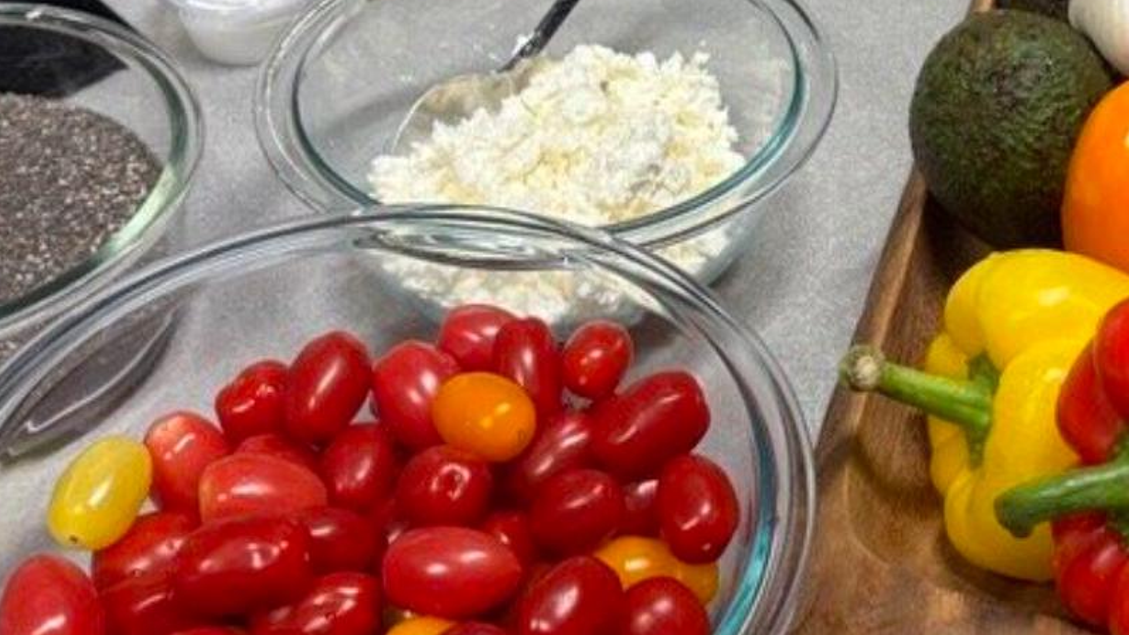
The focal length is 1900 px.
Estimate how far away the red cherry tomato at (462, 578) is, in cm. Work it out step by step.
Endpoints: (380, 568), (526, 575)
True size ≈ 4.7 cm
Apparent size = √((526 - 380)² + (575 - 568)²) = 146 px
Distance = focal length × true size / apparent size = 1900 × 4.7 / 146 = 61.2 cm
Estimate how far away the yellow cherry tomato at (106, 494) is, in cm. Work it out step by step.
Endpoints: (140, 441), (59, 546)
True size ≈ 4.6 cm
Apparent size = √((140 - 59)² + (546 - 441)²) = 133 px
Distance = focal length × true size / apparent size = 1900 × 4.6 / 133 = 65.7 cm
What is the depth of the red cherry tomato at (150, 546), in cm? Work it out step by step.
Endpoints: (99, 588), (188, 516)
True size ≈ 3.8 cm
Apparent size = √((188 - 99)² + (588 - 516)²) = 114 px
Distance = focal length × true size / apparent size = 1900 × 3.8 / 114 = 63.3 cm
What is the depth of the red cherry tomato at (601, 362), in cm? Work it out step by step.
Endpoints: (592, 321), (592, 403)
True size ≈ 3.0 cm
Apparent size = 403 - 321 = 82 px
Distance = focal length × true size / apparent size = 1900 × 3.0 / 82 = 69.5 cm
